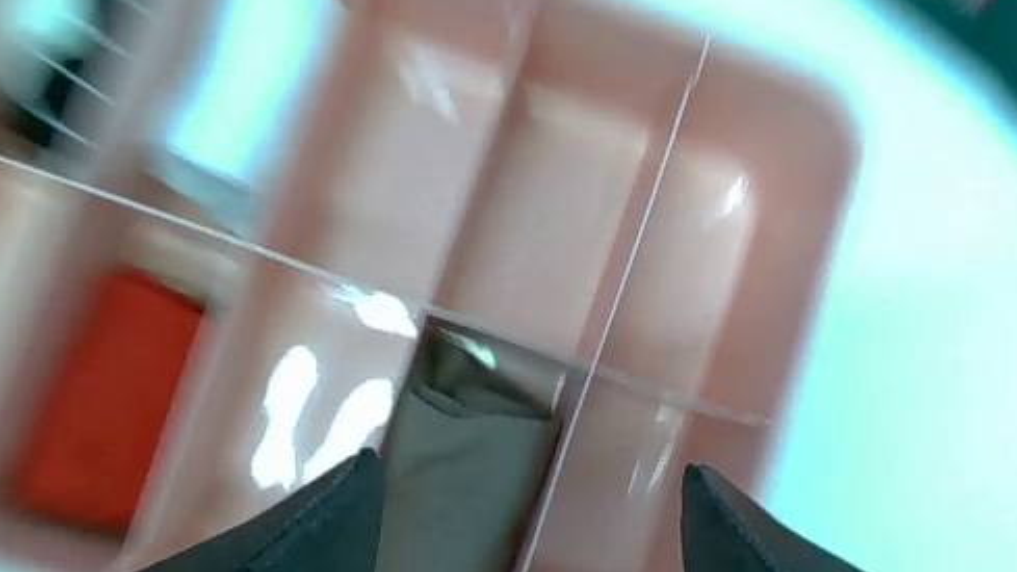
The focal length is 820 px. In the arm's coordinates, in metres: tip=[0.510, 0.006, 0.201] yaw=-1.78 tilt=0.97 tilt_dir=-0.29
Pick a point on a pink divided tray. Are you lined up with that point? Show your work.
Pink divided tray: pixel (527, 163)
Where the gripper would land if it went straight down: (502, 464)
Gap right in the image ≈ 0.010 m
Gap up in the image ≈ 0.124 m
Image right, in the arm's axes = (cos(yaw), sin(yaw)) = (cos(-1.78), sin(-1.78)) = (-0.208, -0.978)
Image up, in the arm's axes = (-sin(yaw), cos(yaw)) = (0.978, -0.208)
Move = gap right · image right + gap up · image up = 0.010 · (-0.208, -0.978) + 0.124 · (0.978, -0.208) = (0.119, -0.036) m
Target = tip + move = (0.510, 0.006) + (0.119, -0.036) = (0.629, -0.030) m
Length of the move = √(0.119² + (-0.036)²) = 0.124 m
Lined up (within 0.02 m)? 0.124 ≥ 0.02, so no
